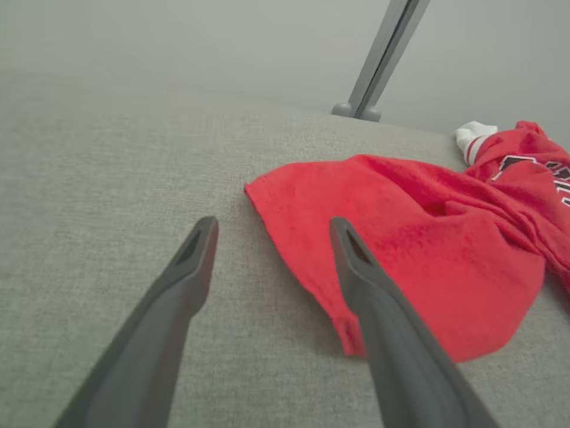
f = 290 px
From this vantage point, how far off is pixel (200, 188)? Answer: 20.1 cm
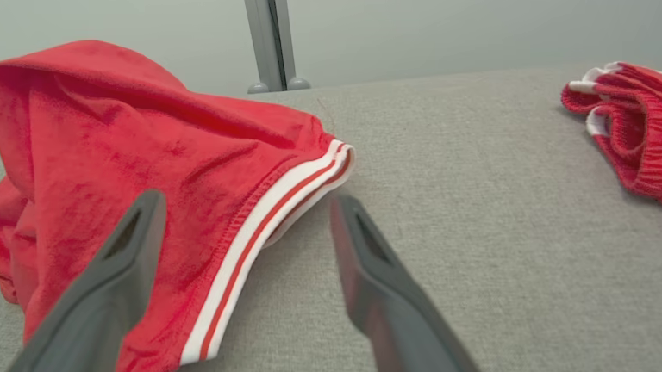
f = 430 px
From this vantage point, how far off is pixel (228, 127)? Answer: 22.9 cm
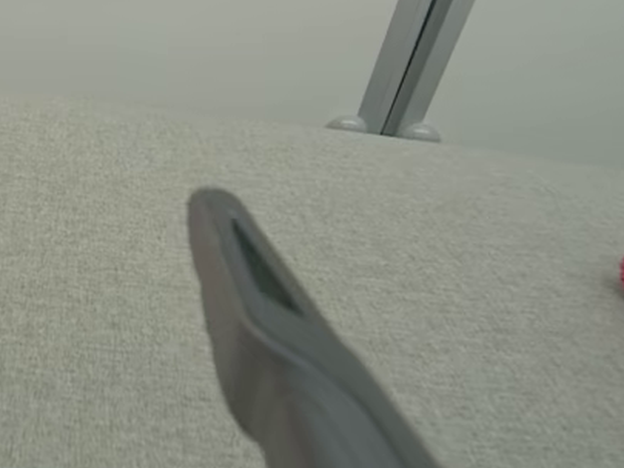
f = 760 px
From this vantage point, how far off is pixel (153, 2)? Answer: 64.9 cm
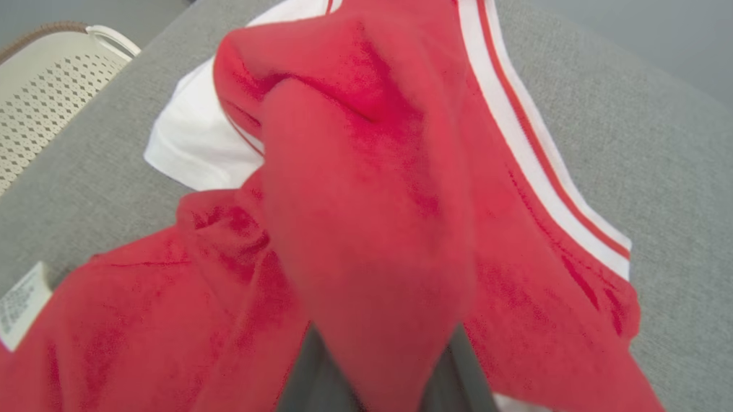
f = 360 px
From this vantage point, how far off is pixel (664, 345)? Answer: 16.4 cm
